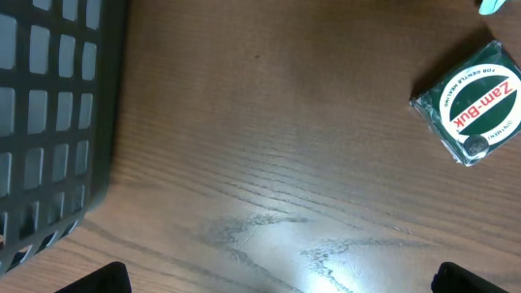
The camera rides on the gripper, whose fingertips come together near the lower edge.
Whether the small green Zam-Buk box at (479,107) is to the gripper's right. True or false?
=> True
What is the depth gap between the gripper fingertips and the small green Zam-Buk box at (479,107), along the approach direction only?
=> 6 inches
